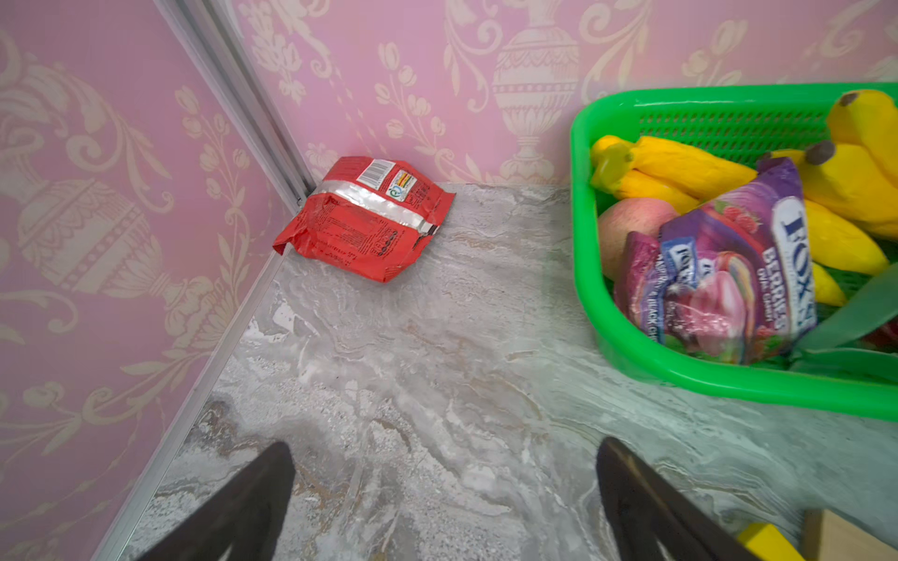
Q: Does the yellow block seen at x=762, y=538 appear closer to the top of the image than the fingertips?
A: no
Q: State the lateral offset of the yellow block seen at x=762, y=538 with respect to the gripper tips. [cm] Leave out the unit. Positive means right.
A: +18.0
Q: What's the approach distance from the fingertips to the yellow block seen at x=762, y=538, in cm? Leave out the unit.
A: 3.3
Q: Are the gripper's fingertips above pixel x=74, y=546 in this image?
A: yes
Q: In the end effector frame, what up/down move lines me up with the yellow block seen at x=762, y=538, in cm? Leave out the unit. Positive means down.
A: +11.7
